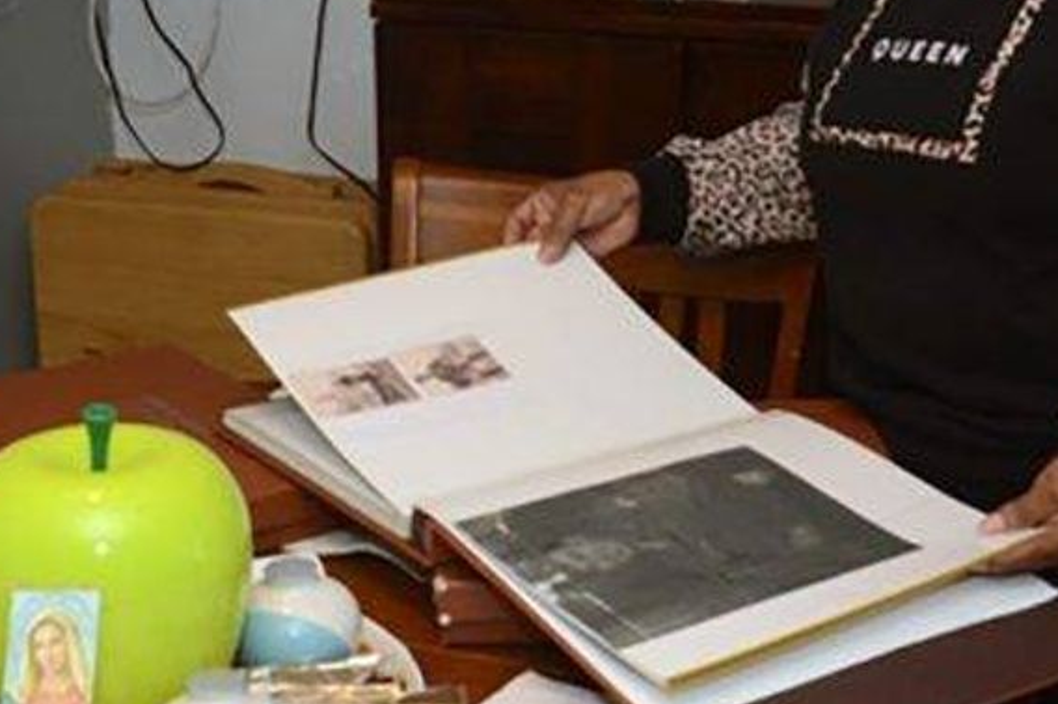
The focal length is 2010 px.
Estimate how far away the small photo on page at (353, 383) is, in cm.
125.8
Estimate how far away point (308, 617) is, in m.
1.05
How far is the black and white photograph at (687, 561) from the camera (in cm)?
109.5
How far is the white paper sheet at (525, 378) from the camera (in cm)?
131.1
